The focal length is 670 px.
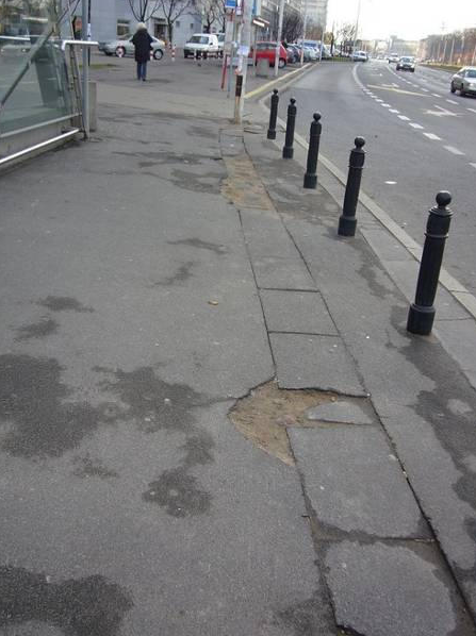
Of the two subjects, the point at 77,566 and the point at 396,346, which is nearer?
the point at 77,566

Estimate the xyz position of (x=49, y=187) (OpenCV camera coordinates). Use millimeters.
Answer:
(-2312, -1600, 8109)

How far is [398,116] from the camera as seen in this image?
22908mm

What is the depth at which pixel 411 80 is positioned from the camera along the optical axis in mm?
56327

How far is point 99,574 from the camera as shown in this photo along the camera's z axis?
2.48 meters

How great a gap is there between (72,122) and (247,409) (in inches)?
361

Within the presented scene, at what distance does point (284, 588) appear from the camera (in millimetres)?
2529

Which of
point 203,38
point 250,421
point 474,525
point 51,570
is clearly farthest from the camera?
point 203,38

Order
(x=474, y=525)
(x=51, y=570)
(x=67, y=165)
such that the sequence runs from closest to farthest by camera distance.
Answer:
(x=51, y=570) → (x=474, y=525) → (x=67, y=165)

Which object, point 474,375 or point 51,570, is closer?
point 51,570

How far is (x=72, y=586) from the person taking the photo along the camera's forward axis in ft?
7.94

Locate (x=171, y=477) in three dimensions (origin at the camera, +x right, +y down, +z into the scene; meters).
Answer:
(-0.30, 0.73, 3.09)

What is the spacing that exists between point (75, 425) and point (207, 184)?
642 centimetres

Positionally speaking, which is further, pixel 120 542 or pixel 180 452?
pixel 180 452

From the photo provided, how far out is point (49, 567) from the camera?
249cm

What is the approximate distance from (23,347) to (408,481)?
2.40 metres

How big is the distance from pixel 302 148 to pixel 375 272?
27.0 ft

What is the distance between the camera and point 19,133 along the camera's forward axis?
9.05 metres

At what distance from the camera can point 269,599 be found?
2.47m

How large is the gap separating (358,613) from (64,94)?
10340mm

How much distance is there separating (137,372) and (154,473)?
39.6 inches

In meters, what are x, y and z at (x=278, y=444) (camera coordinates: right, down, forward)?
(0.21, 0.65, 3.50)

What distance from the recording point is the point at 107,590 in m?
2.42
